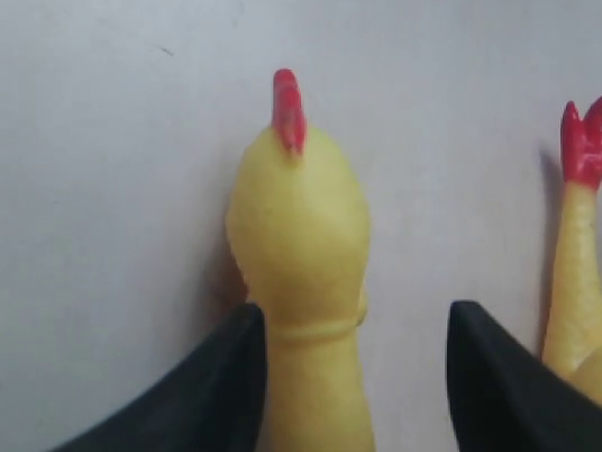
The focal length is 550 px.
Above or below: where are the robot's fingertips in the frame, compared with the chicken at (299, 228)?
below

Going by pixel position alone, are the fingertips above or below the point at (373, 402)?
above

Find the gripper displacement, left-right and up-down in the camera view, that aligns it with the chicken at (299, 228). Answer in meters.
0.013 metres left and 0.019 metres up

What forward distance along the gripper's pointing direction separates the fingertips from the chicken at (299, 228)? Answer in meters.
0.018 metres

